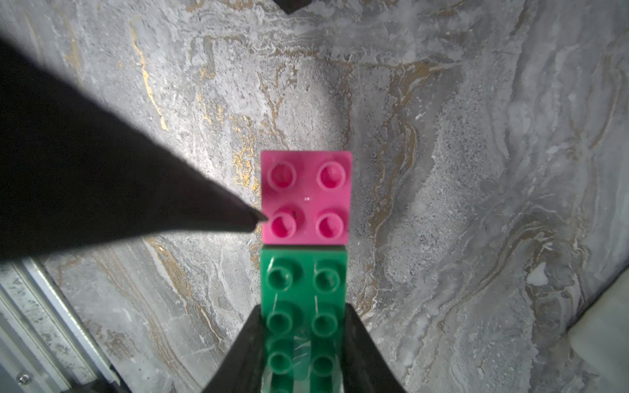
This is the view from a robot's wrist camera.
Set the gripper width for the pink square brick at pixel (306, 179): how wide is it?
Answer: Close to 1.3 inches.
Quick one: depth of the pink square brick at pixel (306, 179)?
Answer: Depth: 3.1 inches.
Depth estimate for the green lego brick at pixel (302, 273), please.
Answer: Roughly 3.1 inches from the viewpoint.
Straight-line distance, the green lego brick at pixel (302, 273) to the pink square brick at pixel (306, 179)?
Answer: My estimate is 1.3 inches.
